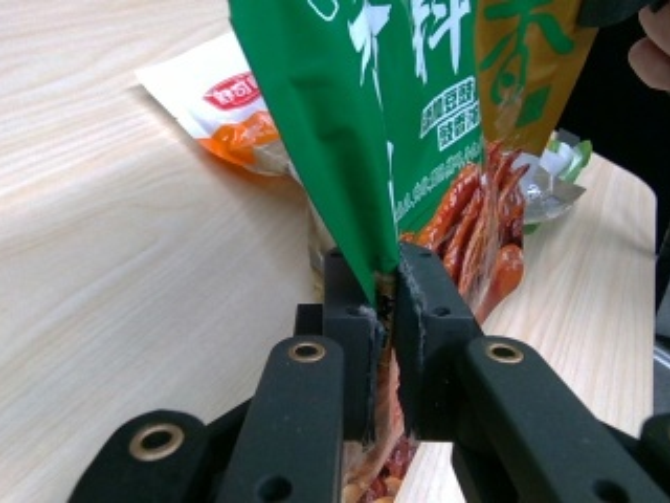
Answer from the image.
Which of the surface at (227, 281) and the surface at (409, 296) is the camera farther from? Reply in plain English.
=> That would be the surface at (227, 281).
Give me the direct distance from the surface at (631, 445) to the surface at (482, 439). [cm] Reply in plain English.
=> My estimate is 2.0cm.
Given the surface at (158, 288) and the surface at (405, 93), return the one farther from the camera. Reply in plain English.
=> That would be the surface at (158, 288).
Estimate how far the surface at (409, 296) lies from the surface at (208, 84) in the physical scene. [cm] Reply in plain English.
=> Looks like 23.0cm.
what is distance of the surface at (482, 439) to the camera
[cm] Reply in plain English.
=> Looks like 6.9cm.
